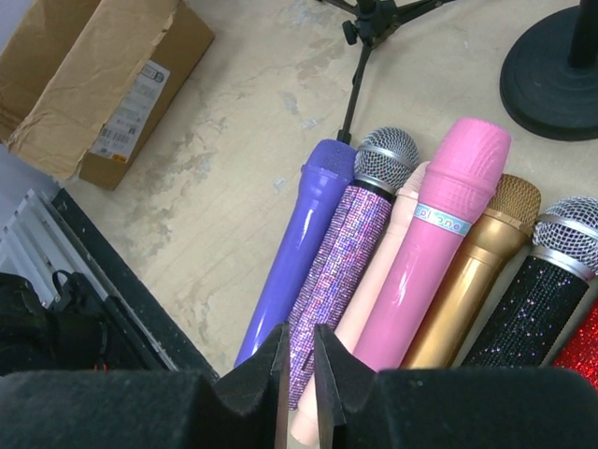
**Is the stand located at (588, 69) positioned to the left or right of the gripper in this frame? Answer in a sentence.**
For alignment with the stand located at (588, 69), the direction of travel is right.

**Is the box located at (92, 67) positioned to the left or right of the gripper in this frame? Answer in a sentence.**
For alignment with the box located at (92, 67), the direction of travel is left.

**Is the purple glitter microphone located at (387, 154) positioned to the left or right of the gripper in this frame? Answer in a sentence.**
For alignment with the purple glitter microphone located at (387, 154), the direction of travel is right.

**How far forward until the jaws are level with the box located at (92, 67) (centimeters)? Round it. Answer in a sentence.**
Ignoring sideways offset, the box located at (92, 67) is ahead of the fingertips along the approach axis by 34 centimeters.

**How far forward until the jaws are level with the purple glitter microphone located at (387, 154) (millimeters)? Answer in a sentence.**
Moving straight along its axis, the tool tip reaches the level of the purple glitter microphone located at (387, 154) after 185 millimeters.

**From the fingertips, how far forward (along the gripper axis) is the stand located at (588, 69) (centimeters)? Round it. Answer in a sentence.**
The forward offset of the stand located at (588, 69) from the gripper's fingertips along the approach axis is 21 centimeters.

